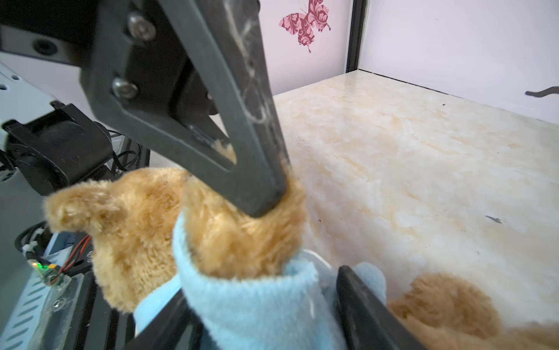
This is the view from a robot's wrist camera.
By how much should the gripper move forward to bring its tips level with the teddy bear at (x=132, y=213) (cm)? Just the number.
1.9
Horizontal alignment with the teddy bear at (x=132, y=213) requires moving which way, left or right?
left
